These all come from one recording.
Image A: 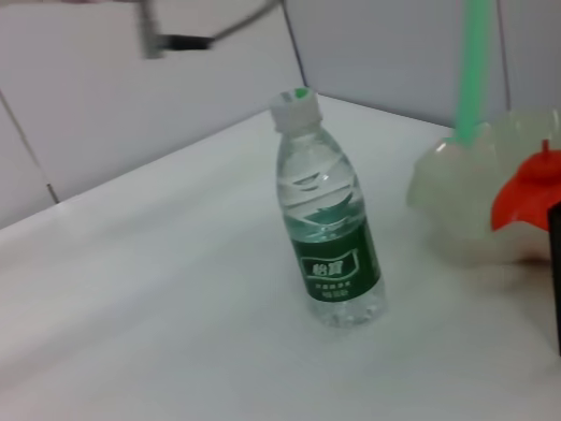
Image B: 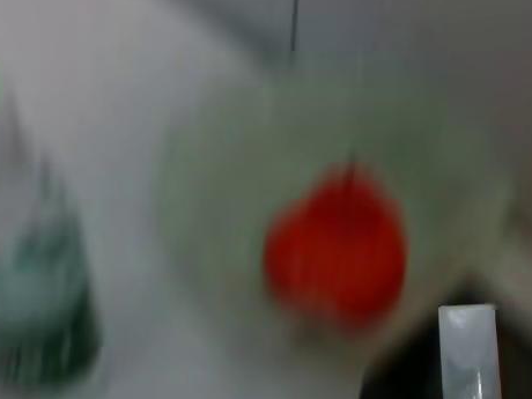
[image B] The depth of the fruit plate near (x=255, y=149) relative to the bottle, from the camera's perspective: farther.
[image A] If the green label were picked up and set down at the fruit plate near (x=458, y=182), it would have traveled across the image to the right.
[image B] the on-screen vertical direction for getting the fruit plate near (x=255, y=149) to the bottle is down
